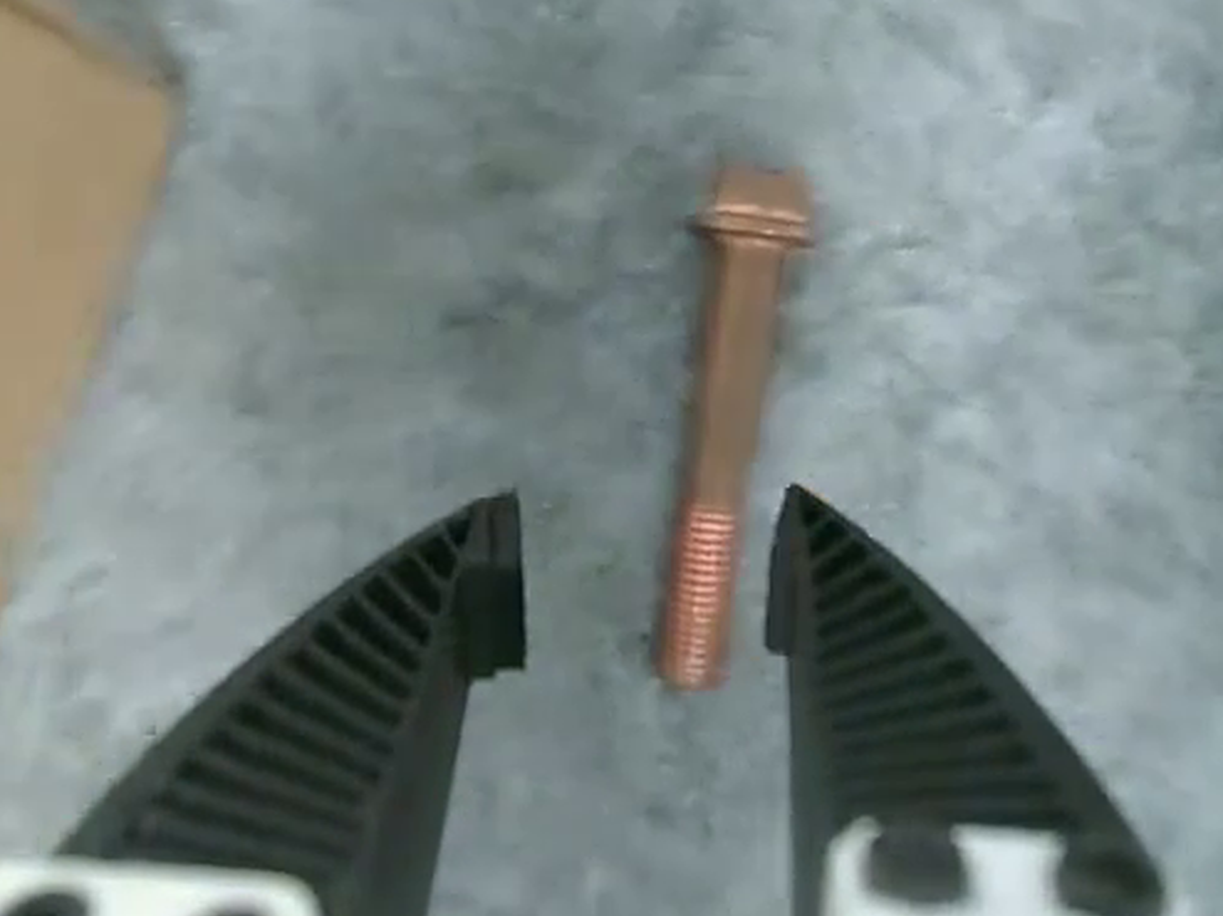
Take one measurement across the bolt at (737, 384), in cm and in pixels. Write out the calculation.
Physical size ≈ 7.5 cm
Edges: (710, 687), (758, 167)
Apparent size = √((758 − 710)² + (687 − 167)²) = 522 px
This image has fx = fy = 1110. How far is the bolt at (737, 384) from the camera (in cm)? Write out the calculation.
Distance = focal length × physical size / apparent size = 1110 × 7.5 / 522 = 15.9 cm
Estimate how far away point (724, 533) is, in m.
0.161
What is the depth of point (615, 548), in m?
0.170
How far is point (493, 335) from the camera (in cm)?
17.3
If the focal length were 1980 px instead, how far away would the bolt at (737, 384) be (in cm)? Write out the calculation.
Distance = focal length × physical size / apparent size = 1980 × 7.5 / 522 = 28.4 cm
